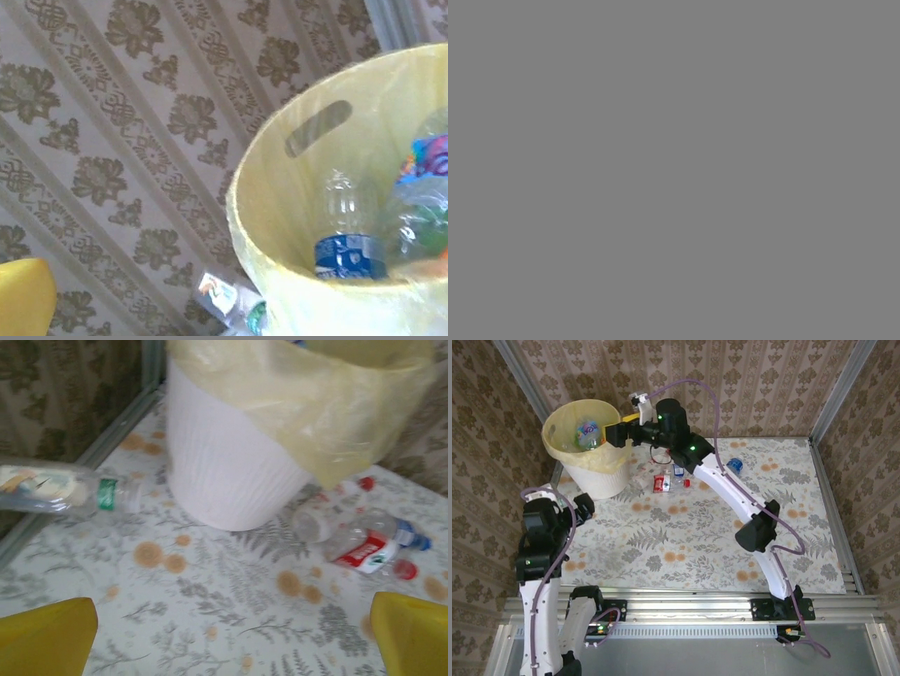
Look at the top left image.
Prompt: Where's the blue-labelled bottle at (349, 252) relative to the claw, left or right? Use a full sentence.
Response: Relative to the gripper, the blue-labelled bottle at (349, 252) is on the right.

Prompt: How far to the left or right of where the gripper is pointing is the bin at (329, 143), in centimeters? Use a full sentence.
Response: Compared with the fingertips, the bin at (329, 143) sits off to the side by 8.8 centimeters right.

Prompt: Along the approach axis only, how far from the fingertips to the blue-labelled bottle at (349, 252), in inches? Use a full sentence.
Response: To be level with the blue-labelled bottle at (349, 252), the gripper must still advance 7.8 inches.

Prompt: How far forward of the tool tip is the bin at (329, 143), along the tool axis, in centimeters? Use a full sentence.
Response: The bin at (329, 143) lies ahead of the gripper tips, along the gripper axis, by 31.6 centimeters.

